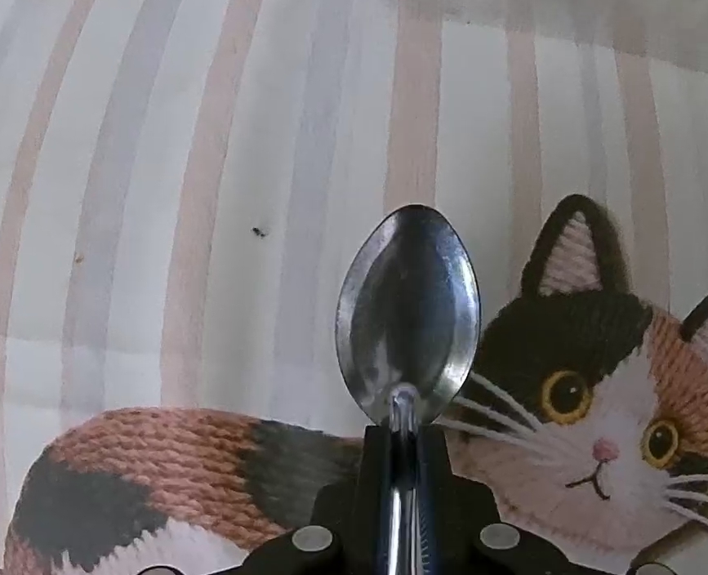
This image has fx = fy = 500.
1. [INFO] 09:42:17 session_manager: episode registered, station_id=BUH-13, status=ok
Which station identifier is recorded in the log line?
The recorded station identifier is BUH-13.
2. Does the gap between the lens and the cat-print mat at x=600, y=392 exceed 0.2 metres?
no
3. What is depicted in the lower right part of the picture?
It is the printed face of a cat with yellow eyes and a pink nose.
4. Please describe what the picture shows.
A black gripper holds a shiny metal spoon above a pale striped surface printed with a knitted-looking calico cat.
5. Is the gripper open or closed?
The gripper is closed around the handle of a spoon.
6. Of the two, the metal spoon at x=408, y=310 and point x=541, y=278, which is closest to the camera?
Should be the metal spoon at x=408, y=310.
